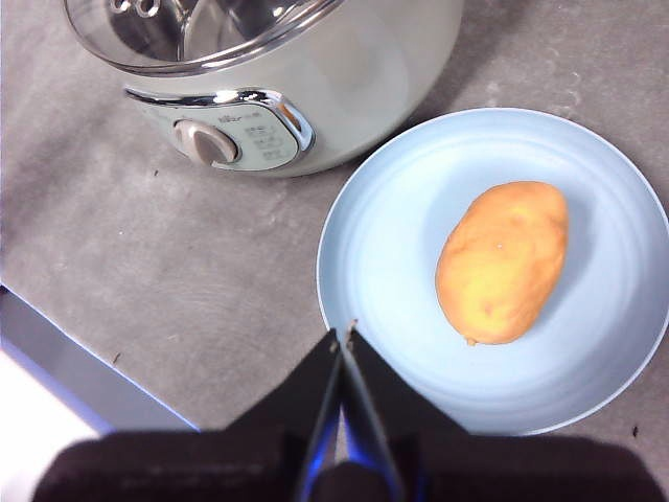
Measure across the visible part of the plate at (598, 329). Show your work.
True size ≈ 19.8 cm
Edge pixels: (367, 160), (644, 364)
Size in pixels = √((644 - 367)² + (364 - 160)²) = 344 px
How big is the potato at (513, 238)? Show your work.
True size ≈ 9.2 cm
Edge pixels: (461, 334), (545, 183)
Size in pixels = √((545 - 461)² + (334 - 183)²) = 173 px
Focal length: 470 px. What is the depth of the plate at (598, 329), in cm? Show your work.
Depth = focal length × true size / size in pixels = 470 × 19.8 / 344 = 27.1 cm
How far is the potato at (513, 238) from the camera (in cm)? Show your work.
Depth = focal length × true size / size in pixels = 470 × 9.2 / 173 = 25.0 cm
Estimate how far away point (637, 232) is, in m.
0.268
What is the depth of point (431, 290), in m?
0.300
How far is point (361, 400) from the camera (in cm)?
9.6
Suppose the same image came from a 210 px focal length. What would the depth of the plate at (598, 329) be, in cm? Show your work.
Depth = focal length × true size / size in pixels = 210 × 19.8 / 344 = 12.1 cm
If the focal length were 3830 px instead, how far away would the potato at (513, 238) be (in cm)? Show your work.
Depth = focal length × true size / size in pixels = 3830 × 9.2 / 173 = 203.7 cm
